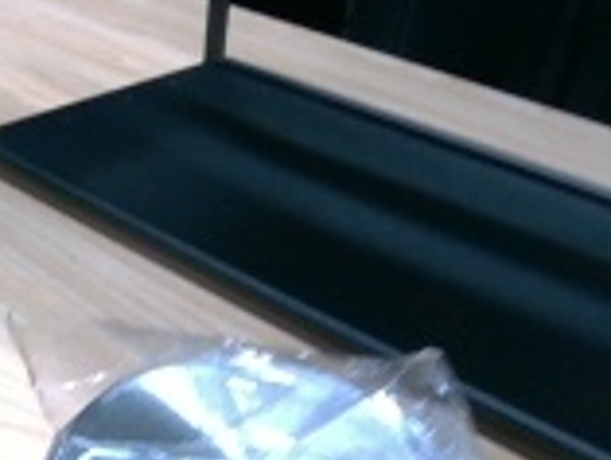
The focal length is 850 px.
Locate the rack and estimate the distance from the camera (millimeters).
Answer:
(472, 216), 367 millimeters

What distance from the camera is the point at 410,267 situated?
32.1 centimetres

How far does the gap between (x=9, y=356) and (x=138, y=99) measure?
0.20 meters

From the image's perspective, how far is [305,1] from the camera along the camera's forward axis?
4.950ft

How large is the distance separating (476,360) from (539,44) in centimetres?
210.4

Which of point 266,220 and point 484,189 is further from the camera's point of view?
point 484,189

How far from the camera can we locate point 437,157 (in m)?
0.42

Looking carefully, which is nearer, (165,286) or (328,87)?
(165,286)

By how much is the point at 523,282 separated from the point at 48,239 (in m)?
0.18

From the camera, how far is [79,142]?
0.36 metres

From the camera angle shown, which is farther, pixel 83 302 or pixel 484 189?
pixel 484 189

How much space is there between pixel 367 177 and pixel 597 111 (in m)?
1.97

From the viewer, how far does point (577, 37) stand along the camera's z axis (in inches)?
86.29

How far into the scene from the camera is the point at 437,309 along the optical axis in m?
0.30

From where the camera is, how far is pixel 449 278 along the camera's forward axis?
0.32m

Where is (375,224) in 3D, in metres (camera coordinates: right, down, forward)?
(0.027, -0.002, 0.345)

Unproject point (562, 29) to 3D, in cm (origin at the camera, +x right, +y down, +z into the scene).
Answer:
(62.1, -48.7, 220.8)

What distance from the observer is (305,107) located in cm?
44.8
